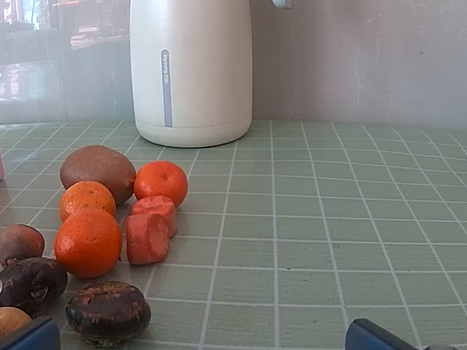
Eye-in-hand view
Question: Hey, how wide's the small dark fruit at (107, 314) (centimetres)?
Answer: 4cm

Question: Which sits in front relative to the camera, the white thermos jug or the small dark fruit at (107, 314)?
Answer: The small dark fruit

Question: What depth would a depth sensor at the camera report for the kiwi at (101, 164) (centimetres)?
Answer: 31cm

